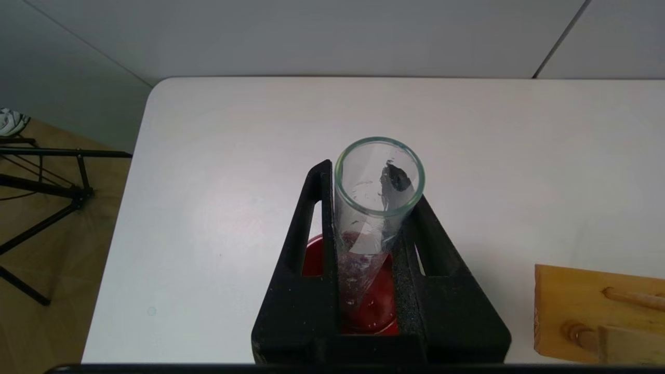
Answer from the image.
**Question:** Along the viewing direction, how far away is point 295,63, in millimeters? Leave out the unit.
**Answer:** 319

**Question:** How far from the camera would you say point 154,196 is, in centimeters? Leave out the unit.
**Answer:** 34.8

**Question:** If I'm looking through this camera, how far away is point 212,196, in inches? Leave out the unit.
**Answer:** 13.1

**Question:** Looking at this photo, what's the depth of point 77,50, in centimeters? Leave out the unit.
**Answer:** 34.2

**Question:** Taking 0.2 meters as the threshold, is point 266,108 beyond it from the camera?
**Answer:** yes

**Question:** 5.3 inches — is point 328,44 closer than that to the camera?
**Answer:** no

